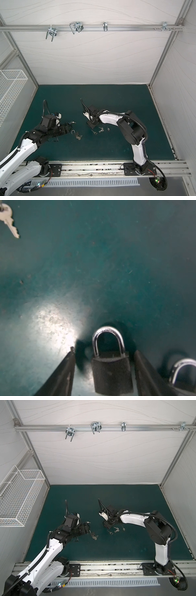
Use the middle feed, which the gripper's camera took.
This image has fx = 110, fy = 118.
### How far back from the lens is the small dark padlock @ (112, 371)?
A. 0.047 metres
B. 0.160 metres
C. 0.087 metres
C.

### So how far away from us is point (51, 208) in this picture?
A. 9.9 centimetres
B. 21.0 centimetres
A.

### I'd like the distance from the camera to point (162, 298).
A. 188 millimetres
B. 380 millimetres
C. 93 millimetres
C.

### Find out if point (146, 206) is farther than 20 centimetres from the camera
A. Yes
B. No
B.

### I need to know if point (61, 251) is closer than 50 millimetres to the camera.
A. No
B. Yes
A.

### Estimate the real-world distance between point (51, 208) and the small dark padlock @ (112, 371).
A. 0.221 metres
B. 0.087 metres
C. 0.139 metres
C.

